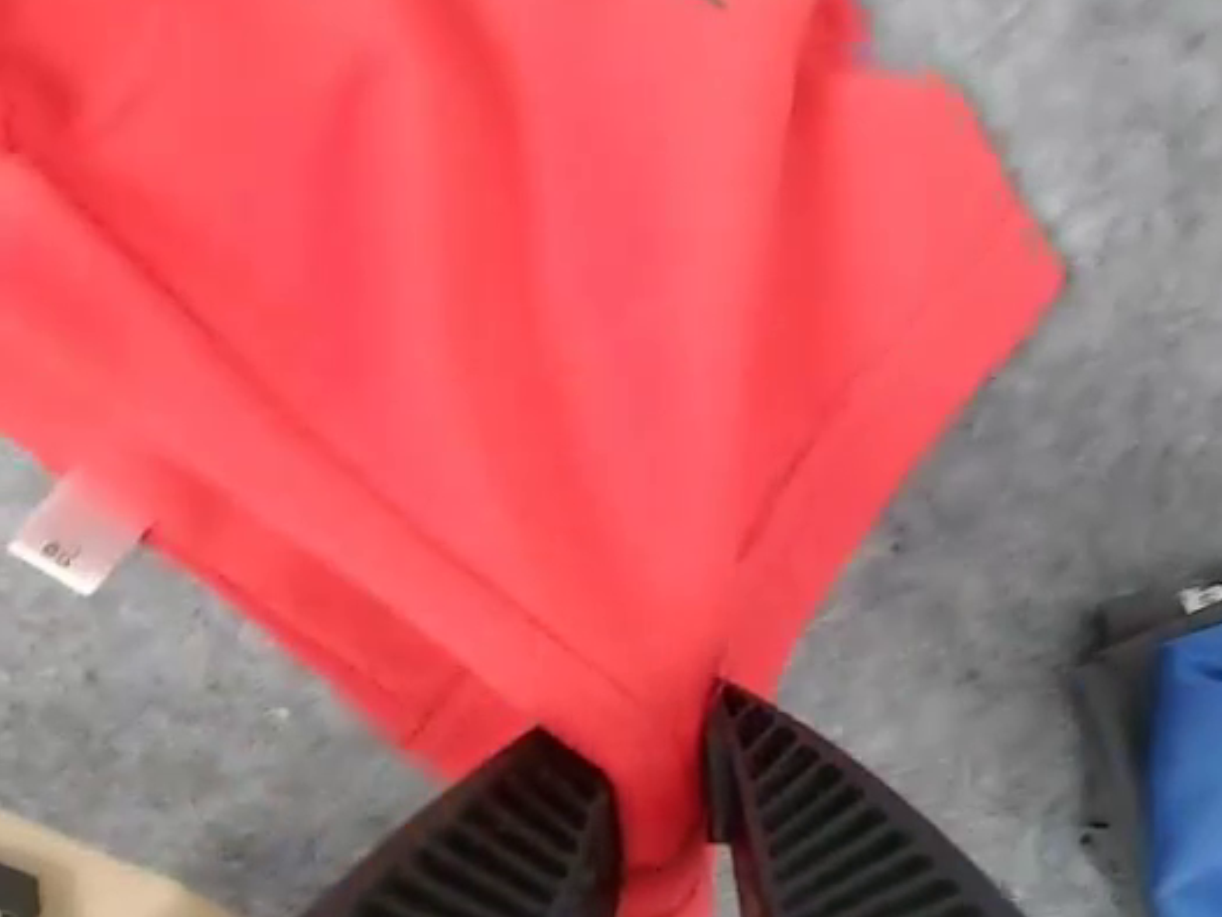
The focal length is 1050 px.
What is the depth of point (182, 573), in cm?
19.0
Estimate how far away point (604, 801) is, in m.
0.112
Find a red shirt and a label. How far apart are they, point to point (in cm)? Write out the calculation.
Red shirt: at (462, 315), depth ≈ 16.2 cm
Label: at (54, 534), depth ≈ 18.4 cm
Gap in the image plane ≈ 8.5 cm
Depth gap = 18.4 - 16.2 = 2.2 cm
Distance = √(gap in the image plane² + depth gap²) = √(8.5² + 2.2²) = 8.8 cm
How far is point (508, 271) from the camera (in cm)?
16.5
